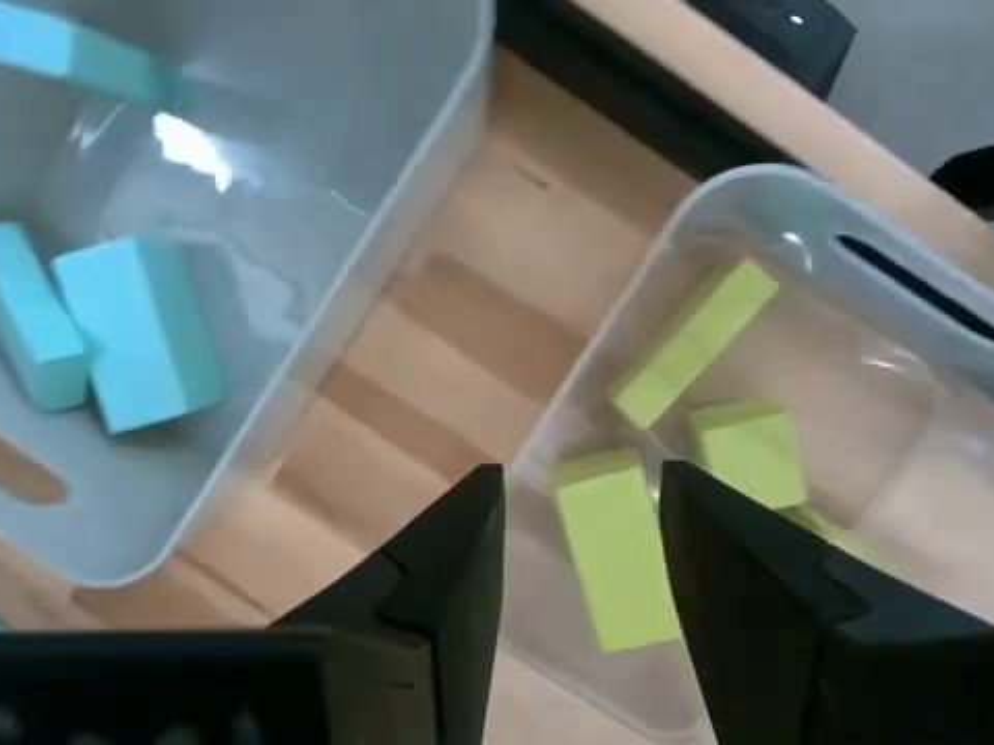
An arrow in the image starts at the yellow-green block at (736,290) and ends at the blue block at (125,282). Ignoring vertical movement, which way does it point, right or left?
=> left
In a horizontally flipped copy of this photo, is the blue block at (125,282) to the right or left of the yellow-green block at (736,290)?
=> right
